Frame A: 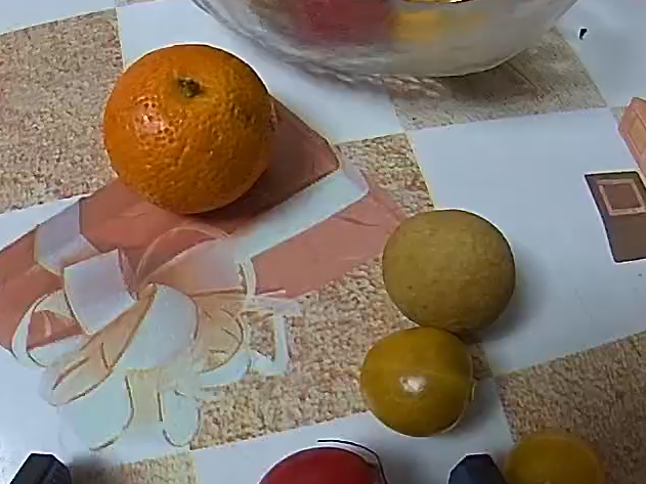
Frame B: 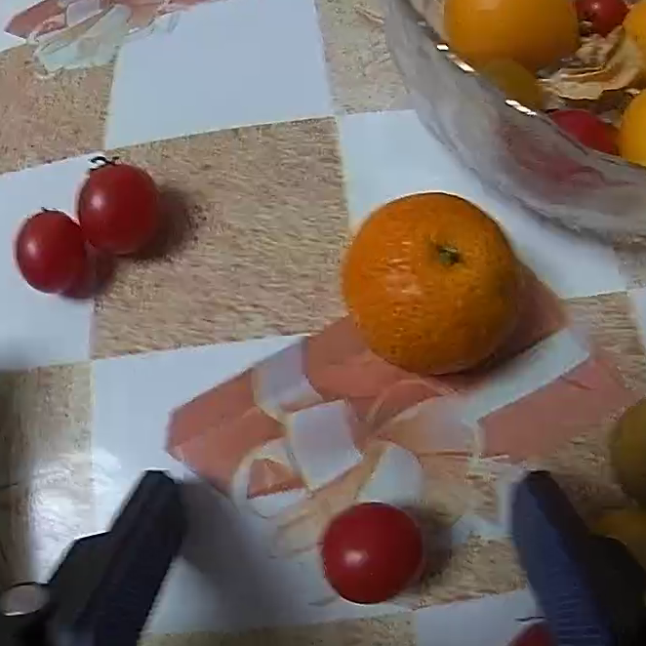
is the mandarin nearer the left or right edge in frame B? right
